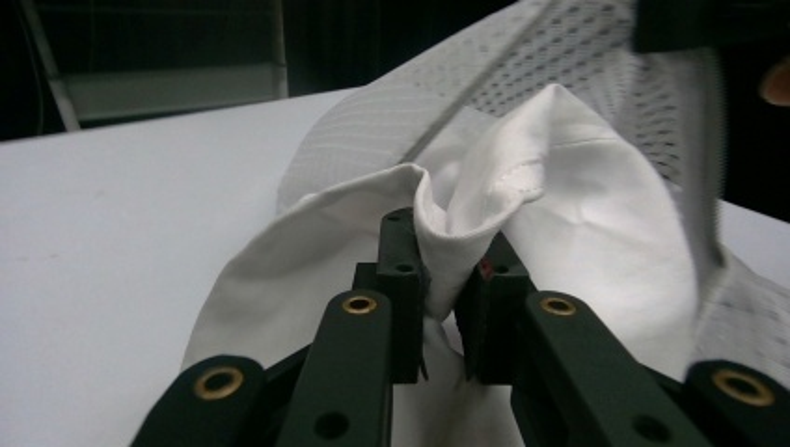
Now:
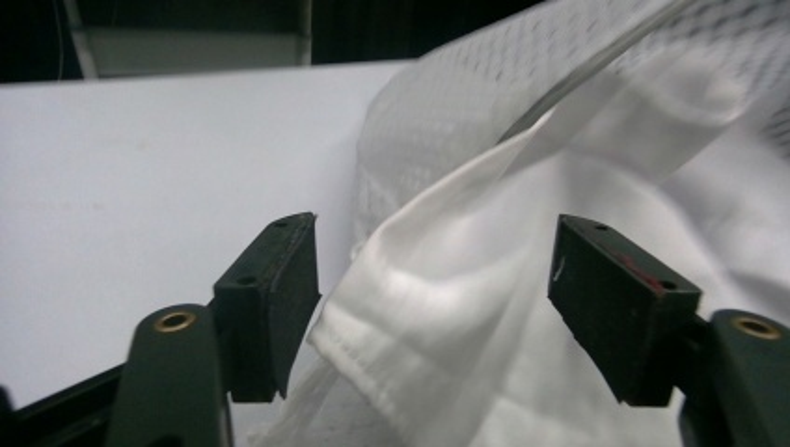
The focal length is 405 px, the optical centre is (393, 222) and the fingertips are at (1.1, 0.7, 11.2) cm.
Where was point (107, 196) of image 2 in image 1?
[64, 245]
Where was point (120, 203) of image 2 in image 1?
[76, 251]
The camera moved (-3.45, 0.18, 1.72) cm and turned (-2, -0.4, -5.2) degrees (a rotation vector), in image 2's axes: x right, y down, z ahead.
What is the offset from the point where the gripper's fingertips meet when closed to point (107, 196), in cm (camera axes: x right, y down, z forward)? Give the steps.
Match in image 1: (64, 245)
Lens distortion: small
Corrected for the turn = (64, 245) rotated by (2, 0.4, 5.2) degrees = (69, 201)
Parallax in x = 69 − 107 = -38 px
Pixels from centre = 69 − 393 = -324 px
Depth = (focal length × move right − pixels from centre × move ahead) / parallax = (405 × (-3.45) − (-324) × 1.72) / (-38) = (-1397.25 − (-557.28)) / (-38) = -839.97 / (-38) = 22.1 cm
Right of the camera ≈ -15.8 cm
Down from the camera ≈ -1.5 cm
From the fingertips = (right, down, depth) − fingertips = (-15.8, -1.5, 22.1) − (1.1, 0.7, 11.2) = (-16.9, -2.2, 10.9) cm
If I closed now, would that point be between the fingertips? no
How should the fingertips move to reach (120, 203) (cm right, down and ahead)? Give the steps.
Match in image 1: (76, 251)
Lens distortion: small
Corrected for the turn = (76, 251) rotated by (2, 0.4, 5.2) degrees = (80, 208)
Parallax in x = 80 − 120 = -40 px
Pixels from centre = 80 − 393 = -313 px
Depth = (focal length × move right − pixels from centre × move ahead) / parallax = (405 × (-3.45) − (-313) × 1.72) / (-40) = (-1397.25 − (-538.36)) / (-40) = -858.89 / (-40) = 21.5 cm
Right of the camera = (x − centre x) × depth / focal length = (120 − 393) × 21.5 / 405 = -14.5 cm
Down from the camera = (y − centre y) × depth / focal length = (203 − 222) × 21.5 / 405 = -1.0 cm
From the fingertips = (right, down, depth) − fingertips = (-14.5, -1.0, 21.5) − (1.1, 0.7, 11.2) = (-15.6, -1.7, 10.3) cm
If I closed now, would that point be between the fingertips? no
